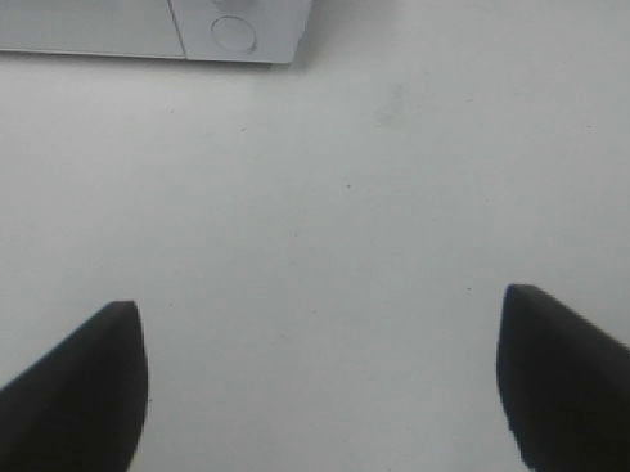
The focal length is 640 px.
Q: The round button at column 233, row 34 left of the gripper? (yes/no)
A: Yes
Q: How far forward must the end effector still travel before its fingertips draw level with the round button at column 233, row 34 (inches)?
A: 16.4 inches
